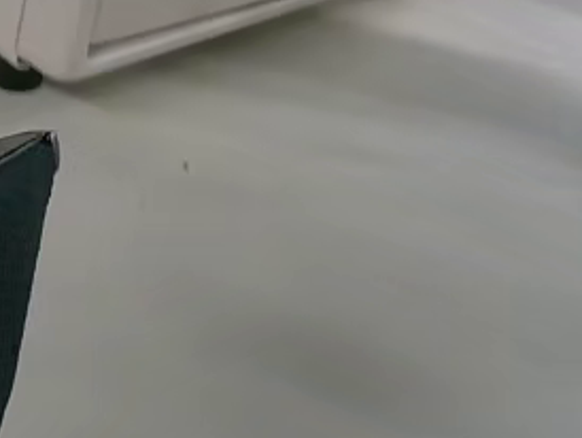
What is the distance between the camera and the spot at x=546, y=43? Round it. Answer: 49 cm
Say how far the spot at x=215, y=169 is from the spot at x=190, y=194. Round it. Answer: 2 cm
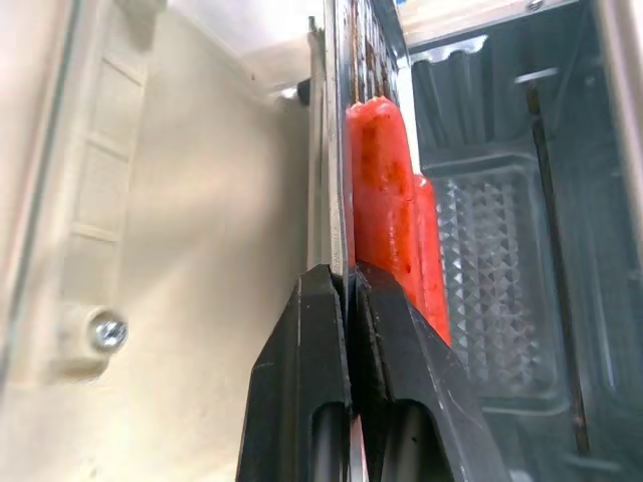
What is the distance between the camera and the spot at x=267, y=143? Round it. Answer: 28 cm
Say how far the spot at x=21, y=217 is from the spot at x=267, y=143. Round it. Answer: 18 cm
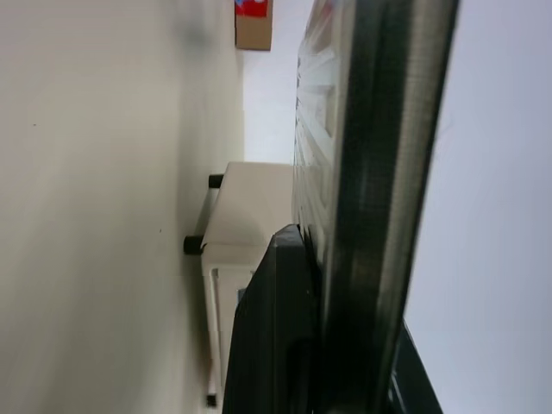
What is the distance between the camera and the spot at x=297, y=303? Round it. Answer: 6 cm
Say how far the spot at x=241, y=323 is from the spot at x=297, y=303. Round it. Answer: 1 cm
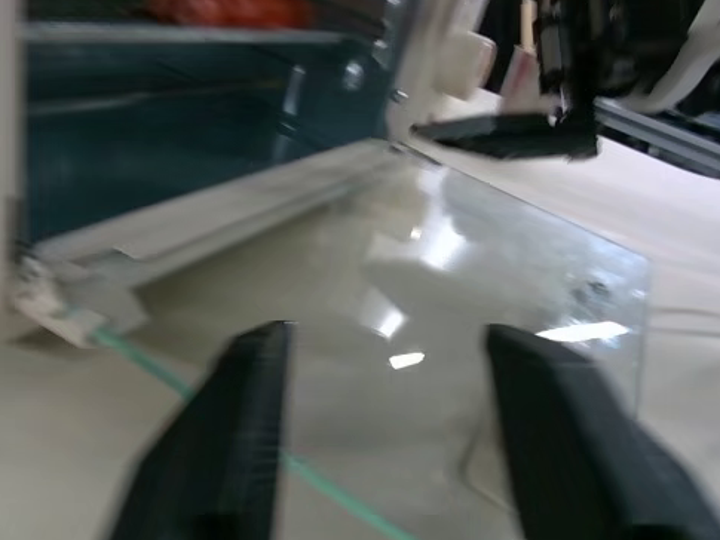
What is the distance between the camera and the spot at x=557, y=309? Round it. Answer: 31 cm
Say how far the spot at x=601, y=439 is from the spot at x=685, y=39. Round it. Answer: 24 cm
